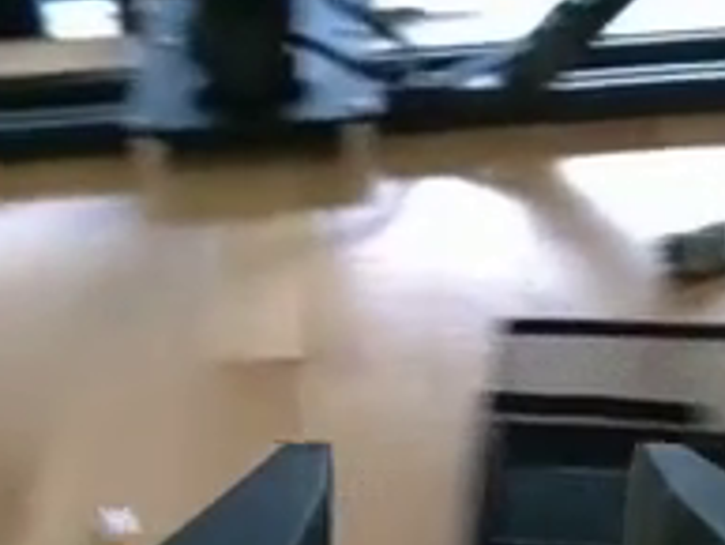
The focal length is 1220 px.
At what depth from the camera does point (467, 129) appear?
65.7cm

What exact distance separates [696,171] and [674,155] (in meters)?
0.021

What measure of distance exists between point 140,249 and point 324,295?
0.320ft

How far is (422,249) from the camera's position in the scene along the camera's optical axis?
55.0 centimetres

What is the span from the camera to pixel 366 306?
51.2cm

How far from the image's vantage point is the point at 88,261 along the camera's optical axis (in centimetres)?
55.9

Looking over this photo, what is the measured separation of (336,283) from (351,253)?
26 mm

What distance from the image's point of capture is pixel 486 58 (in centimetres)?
67.4

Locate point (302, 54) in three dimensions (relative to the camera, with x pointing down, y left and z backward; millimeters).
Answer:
(-119, 33, -666)

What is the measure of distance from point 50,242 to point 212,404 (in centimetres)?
15.8

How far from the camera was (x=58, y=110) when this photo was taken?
0.661 metres

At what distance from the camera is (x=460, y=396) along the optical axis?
45.7 cm

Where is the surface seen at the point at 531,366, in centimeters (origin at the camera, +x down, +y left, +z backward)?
(3.1, -5.5, -39.9)

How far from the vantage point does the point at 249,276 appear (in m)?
0.539

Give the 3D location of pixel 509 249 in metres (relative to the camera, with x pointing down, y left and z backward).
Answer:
(-0.010, -0.065, -0.545)

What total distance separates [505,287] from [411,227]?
0.068 m

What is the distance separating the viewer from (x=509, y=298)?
0.511 meters
